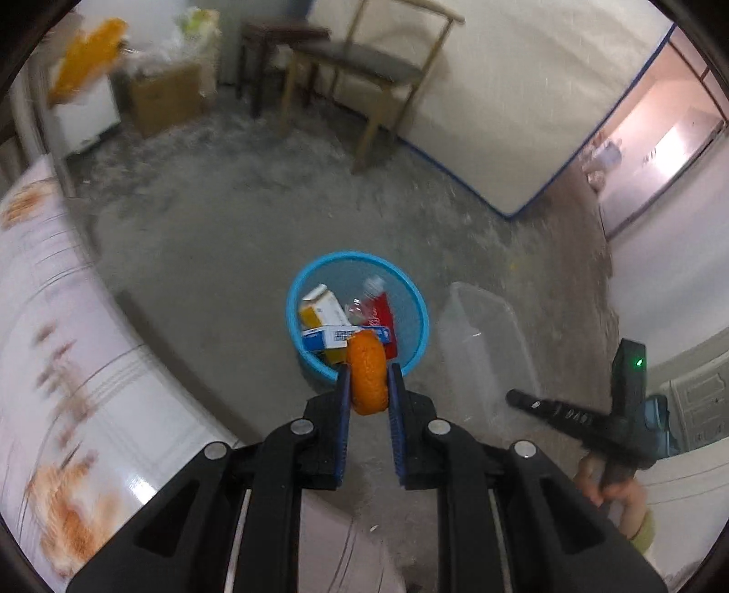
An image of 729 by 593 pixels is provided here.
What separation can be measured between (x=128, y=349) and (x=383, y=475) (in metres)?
0.591

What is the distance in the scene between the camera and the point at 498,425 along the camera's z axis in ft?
0.890

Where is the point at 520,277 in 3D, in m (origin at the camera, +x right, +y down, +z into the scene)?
(0.626, -0.126, 1.006)

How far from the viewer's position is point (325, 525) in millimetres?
143

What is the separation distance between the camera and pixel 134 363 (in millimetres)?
139

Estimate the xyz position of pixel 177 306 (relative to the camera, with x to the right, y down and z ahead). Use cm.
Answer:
(-45.3, -0.4, 57.1)

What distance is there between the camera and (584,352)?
1.000 meters

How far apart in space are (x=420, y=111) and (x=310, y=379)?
112.8 centimetres

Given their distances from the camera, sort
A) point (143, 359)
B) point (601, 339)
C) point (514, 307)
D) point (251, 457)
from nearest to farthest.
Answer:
point (251, 457) < point (143, 359) < point (514, 307) < point (601, 339)

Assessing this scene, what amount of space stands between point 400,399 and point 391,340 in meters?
0.456

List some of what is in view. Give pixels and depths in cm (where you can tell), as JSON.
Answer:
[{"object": "clear rectangular plastic tub", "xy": [488, 351]}, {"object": "grey concrete floor", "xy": [219, 237], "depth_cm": 67.9}, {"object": "floral cloth", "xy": [59, 347]}, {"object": "wooden chair", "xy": [365, 64]}, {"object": "red wrapper", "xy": [382, 310], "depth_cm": 56.3}, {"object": "round blue mesh wastebasket", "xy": [413, 297]}]

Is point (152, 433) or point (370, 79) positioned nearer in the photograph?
point (152, 433)

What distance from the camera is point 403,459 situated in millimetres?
68

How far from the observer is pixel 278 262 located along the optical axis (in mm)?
705

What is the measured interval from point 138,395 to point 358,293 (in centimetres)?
46.7

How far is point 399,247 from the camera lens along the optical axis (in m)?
0.850

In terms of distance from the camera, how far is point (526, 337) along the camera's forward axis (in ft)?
2.903

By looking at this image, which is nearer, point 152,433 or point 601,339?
point 152,433
